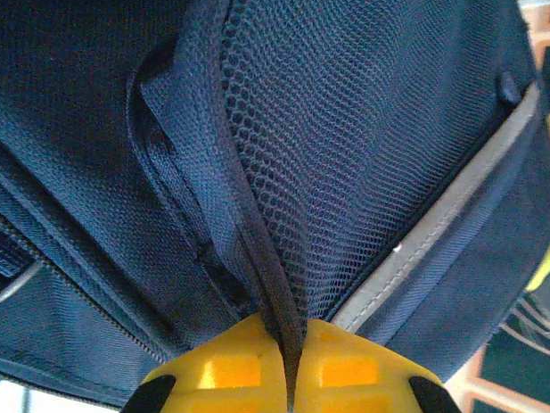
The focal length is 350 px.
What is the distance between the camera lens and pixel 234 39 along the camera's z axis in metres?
0.07

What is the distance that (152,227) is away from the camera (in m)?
0.10

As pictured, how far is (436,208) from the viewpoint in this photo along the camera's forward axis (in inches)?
5.45

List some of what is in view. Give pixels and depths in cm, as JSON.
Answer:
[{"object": "backpack", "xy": [350, 128], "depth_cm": 10.5}]

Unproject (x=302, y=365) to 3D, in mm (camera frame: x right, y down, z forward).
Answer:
(5, 31, 69)

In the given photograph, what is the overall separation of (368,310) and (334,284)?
0.052 ft

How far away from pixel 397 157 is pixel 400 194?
0.045 feet

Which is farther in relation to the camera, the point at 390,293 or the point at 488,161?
the point at 488,161

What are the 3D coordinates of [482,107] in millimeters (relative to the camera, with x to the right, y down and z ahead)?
(97, -46, 164)

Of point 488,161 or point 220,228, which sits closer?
point 220,228

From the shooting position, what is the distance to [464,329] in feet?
0.48

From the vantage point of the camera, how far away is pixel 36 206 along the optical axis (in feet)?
0.28

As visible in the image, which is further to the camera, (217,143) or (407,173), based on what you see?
(407,173)

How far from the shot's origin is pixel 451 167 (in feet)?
0.49

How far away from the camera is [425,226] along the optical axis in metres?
0.13

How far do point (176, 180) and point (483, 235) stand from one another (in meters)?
0.14

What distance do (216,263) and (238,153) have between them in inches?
1.55

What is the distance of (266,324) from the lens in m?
0.08
